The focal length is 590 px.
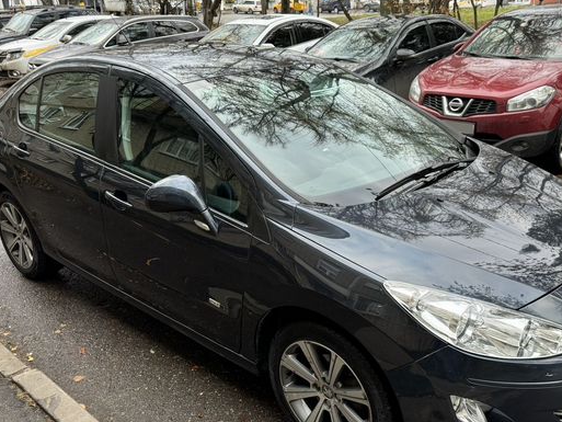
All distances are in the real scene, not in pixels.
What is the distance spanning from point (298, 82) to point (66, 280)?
2.38 m

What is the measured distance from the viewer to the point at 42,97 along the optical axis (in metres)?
3.99

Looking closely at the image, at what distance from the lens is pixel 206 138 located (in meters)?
2.81

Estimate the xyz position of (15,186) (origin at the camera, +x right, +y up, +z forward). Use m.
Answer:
(-1.77, 0.16, 4.06)

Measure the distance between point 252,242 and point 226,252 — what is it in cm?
17

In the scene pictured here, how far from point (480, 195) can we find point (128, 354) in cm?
217

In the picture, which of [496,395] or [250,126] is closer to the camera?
[496,395]

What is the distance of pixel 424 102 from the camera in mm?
6303

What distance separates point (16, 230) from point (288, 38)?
7.55 metres

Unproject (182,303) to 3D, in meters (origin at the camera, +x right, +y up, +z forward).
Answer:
(-0.49, -0.46, 3.00)

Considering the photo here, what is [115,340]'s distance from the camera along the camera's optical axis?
363 centimetres

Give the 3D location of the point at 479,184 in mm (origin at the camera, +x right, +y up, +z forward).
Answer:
(985, 131, 2879)

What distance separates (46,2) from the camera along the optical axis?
110ft

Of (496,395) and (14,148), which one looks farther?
(14,148)

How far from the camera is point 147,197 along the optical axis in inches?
107

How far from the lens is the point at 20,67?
13.9m

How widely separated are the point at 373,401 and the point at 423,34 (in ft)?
25.9

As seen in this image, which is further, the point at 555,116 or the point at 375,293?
the point at 555,116

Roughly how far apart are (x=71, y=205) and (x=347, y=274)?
200 cm

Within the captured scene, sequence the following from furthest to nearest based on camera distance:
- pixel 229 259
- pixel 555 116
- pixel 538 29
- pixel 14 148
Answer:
1. pixel 538 29
2. pixel 555 116
3. pixel 14 148
4. pixel 229 259

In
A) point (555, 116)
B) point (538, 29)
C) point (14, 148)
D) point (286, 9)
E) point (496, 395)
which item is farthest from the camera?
point (286, 9)

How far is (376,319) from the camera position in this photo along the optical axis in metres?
2.13

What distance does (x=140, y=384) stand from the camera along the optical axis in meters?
3.18
